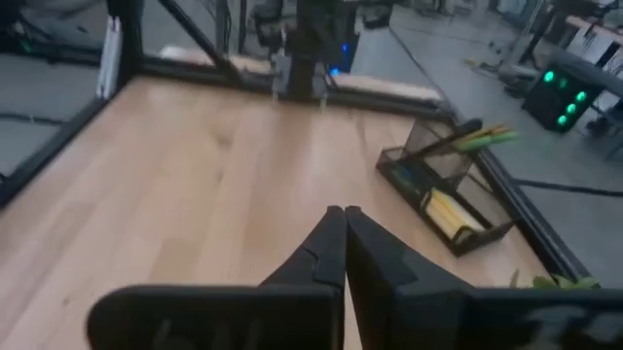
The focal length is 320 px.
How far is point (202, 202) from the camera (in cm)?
43.3
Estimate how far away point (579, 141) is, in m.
3.036
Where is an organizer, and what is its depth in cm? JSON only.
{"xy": [424, 168], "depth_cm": 55.7}
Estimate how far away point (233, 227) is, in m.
0.409
